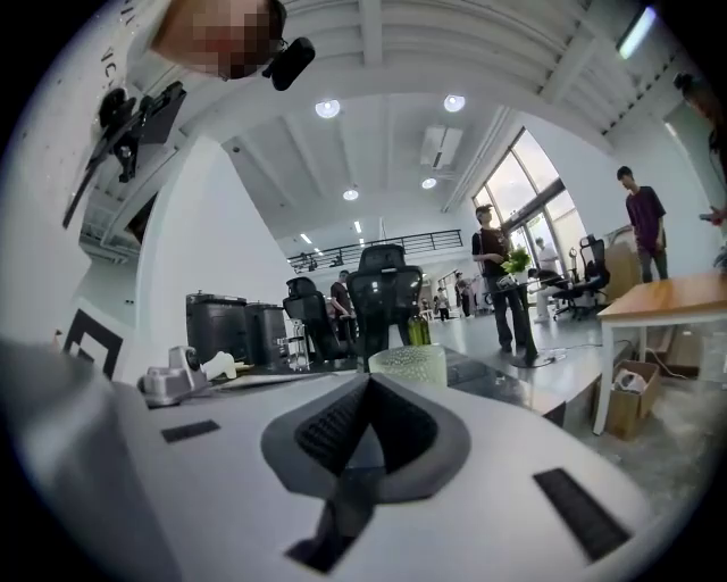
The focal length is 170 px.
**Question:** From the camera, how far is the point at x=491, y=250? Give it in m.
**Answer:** 1.76

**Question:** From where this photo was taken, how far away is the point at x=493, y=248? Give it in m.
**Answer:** 1.75

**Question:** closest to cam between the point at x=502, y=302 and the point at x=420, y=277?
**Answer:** point at x=420, y=277

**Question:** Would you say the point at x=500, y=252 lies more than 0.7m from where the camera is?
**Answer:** yep

